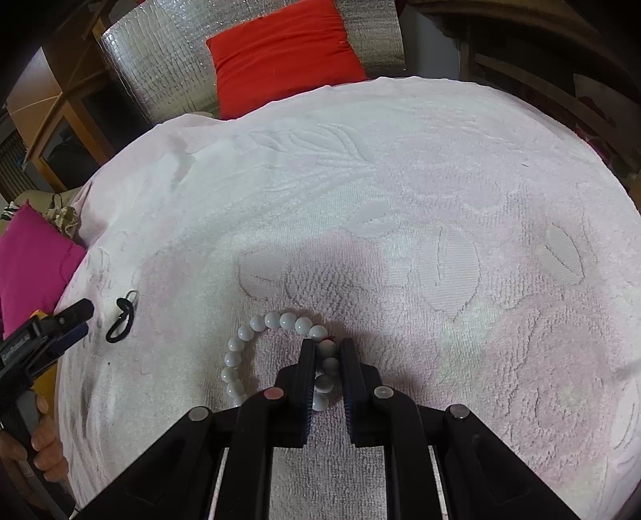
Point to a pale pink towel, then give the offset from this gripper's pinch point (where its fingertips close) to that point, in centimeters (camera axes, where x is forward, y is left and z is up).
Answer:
(441, 200), offset (2.7, -8.4, 9.4)

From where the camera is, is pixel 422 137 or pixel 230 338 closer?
pixel 230 338

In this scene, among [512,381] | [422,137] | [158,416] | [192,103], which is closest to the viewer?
[512,381]

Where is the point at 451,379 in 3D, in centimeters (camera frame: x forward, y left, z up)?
(10.2, -6.3, -4.9)

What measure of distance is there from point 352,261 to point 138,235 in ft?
0.969

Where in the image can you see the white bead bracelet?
(254,328)

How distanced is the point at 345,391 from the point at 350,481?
5.8 centimetres

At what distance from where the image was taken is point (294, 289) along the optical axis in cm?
14.6

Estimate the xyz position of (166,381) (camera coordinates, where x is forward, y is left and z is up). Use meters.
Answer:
(0.139, 0.112, -0.072)

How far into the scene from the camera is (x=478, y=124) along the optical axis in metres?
0.207

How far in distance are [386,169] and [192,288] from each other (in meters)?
0.183

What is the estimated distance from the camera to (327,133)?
0.247m

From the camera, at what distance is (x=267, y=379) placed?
0.122 metres

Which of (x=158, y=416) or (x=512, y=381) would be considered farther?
(x=158, y=416)

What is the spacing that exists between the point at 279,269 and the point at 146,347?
0.437ft

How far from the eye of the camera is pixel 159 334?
161 millimetres

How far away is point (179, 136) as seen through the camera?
1.221ft

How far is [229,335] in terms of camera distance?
142 mm

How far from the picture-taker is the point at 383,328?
0.123m
